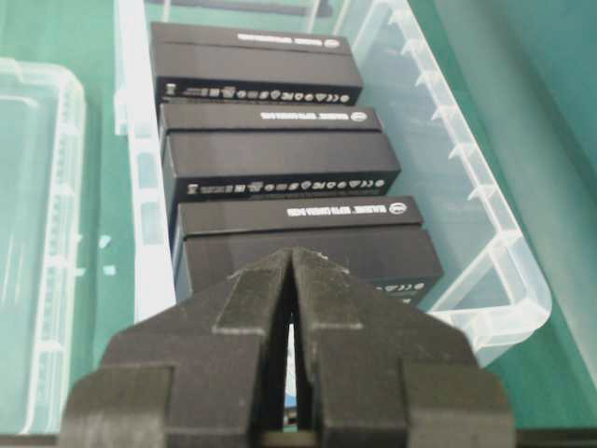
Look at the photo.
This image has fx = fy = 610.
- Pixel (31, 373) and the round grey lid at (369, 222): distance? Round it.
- Round grey lid not visible.
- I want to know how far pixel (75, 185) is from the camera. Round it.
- 44 cm.
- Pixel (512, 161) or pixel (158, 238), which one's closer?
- Pixel (158, 238).
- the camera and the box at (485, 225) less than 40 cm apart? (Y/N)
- Y.
